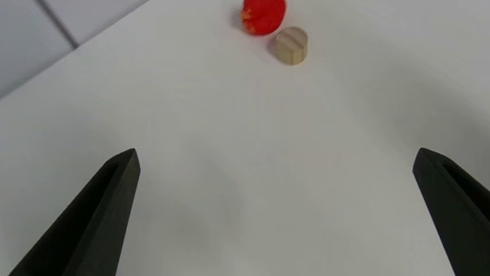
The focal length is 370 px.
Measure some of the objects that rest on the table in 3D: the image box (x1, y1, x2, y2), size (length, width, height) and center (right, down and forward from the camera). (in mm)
- wooden cylinder block: [270, 27, 308, 65]; [33, 32, 22]; [48, -92, 395] mm

